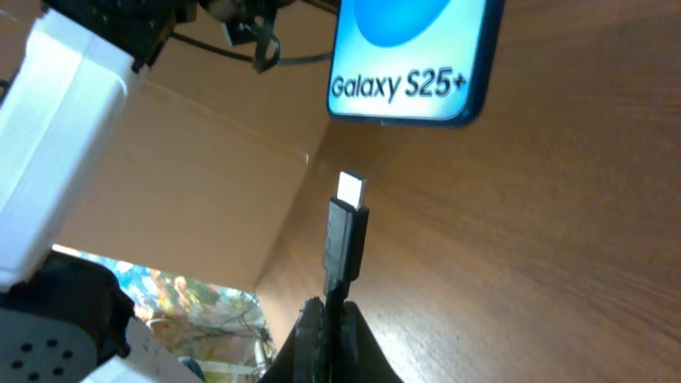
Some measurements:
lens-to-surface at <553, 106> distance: 379 millimetres.
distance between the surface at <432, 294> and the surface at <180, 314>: 2370 millimetres.
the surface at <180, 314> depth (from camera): 2344 millimetres.
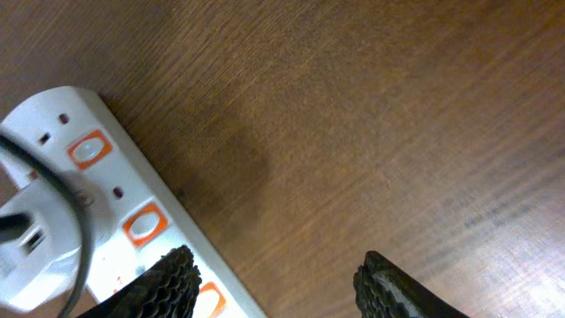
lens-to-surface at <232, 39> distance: 175 millimetres.
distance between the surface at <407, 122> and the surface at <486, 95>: 42 millimetres.
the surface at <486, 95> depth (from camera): 150 millimetres.
